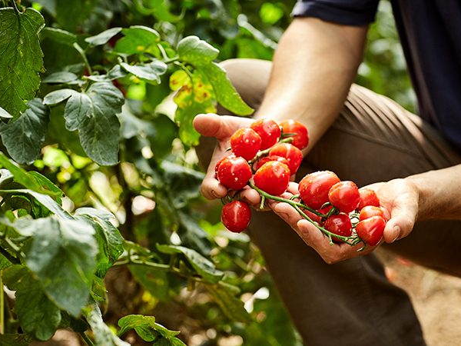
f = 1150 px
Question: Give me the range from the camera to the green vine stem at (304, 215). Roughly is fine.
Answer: 1.1 meters

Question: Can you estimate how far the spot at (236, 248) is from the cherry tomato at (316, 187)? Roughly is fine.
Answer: 0.6 meters

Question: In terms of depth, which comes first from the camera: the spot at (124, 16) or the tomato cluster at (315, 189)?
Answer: the tomato cluster at (315, 189)

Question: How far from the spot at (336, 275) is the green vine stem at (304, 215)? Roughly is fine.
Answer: 0.3 meters

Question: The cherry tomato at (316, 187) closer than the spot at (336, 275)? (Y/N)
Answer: Y

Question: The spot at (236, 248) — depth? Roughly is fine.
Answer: 1.7 meters

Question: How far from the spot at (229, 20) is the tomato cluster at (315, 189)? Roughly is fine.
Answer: 0.4 meters

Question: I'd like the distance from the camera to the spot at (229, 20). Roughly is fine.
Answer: 1.5 meters

